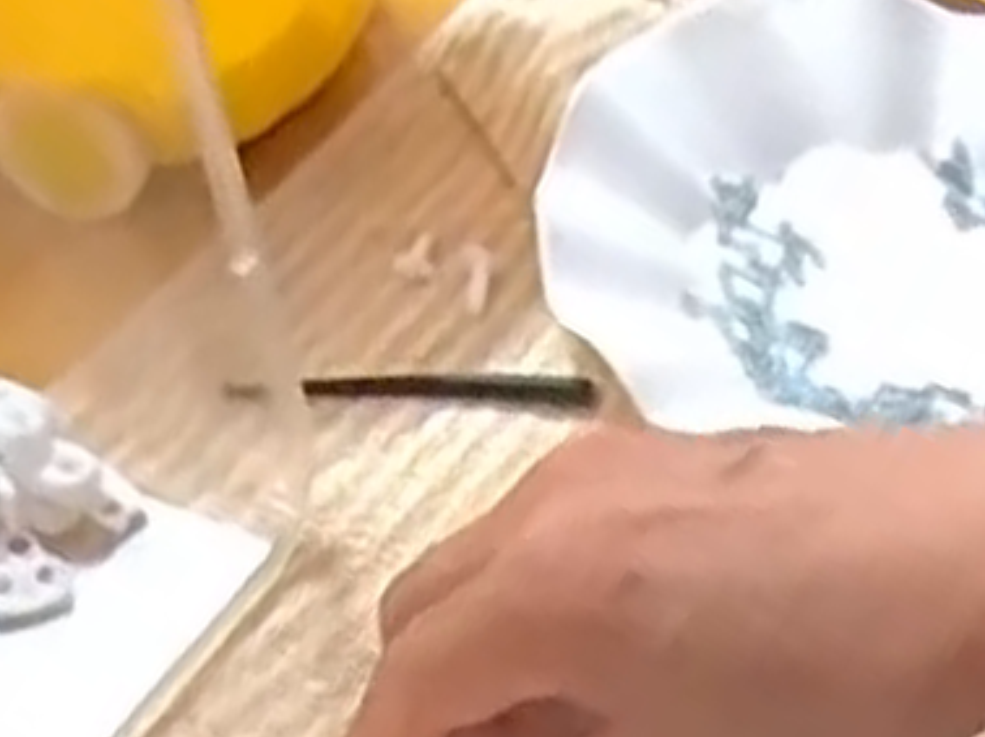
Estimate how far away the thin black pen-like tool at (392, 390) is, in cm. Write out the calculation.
Opposite edges: (229, 385), (601, 399)
Actual size across the view ≈ 8.8 cm
Size in pixels = √((601 − 229)² + (399 − 385)²) = 372 px
Focal length ≈ 1950 px
Distance from the camera = focal length × actual size / size in pixels = 1950 × 8.8 / 372 = 46.1 cm
